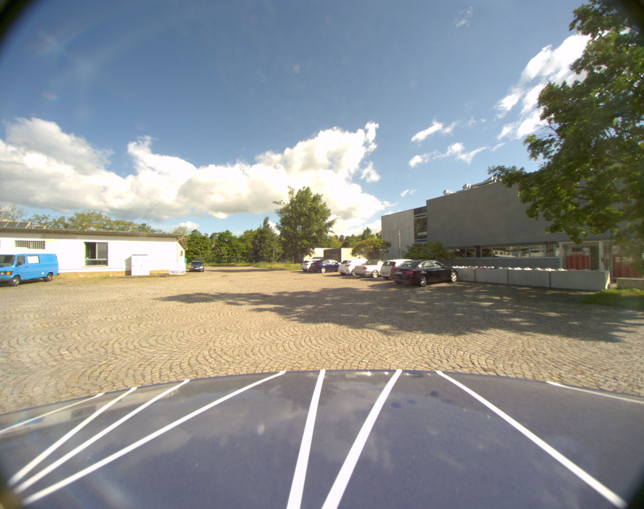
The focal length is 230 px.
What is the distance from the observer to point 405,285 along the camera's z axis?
13.5 metres

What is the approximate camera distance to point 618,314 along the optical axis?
6.51 metres

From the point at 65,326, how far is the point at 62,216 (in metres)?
73.7

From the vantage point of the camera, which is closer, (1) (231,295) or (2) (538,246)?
(1) (231,295)

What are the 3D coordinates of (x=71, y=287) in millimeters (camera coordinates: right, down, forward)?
(-16311, 1940, 14634)

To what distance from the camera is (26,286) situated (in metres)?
15.3

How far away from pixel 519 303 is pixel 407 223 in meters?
24.3

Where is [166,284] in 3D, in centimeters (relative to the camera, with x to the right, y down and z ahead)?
(-1157, 202, 1666)

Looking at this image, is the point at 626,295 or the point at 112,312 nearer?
the point at 112,312

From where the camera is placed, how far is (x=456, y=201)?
2536cm

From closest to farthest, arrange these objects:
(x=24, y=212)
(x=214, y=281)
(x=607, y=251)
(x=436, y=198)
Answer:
1. (x=607, y=251)
2. (x=214, y=281)
3. (x=436, y=198)
4. (x=24, y=212)

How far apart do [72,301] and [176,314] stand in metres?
5.89

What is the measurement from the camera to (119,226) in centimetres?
5785

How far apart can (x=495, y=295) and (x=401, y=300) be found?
13.5 ft

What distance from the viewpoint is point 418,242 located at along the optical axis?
98.5ft

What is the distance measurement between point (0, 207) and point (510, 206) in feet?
311

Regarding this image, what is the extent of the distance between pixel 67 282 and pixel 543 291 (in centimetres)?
2983

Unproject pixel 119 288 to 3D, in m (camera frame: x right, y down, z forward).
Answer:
(-12.85, 1.96, 14.23)

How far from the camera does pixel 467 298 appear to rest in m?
9.52

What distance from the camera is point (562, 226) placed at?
8529 millimetres

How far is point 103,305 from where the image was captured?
8.88m

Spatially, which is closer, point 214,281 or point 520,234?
point 214,281

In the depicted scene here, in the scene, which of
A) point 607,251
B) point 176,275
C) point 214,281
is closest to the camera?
point 607,251
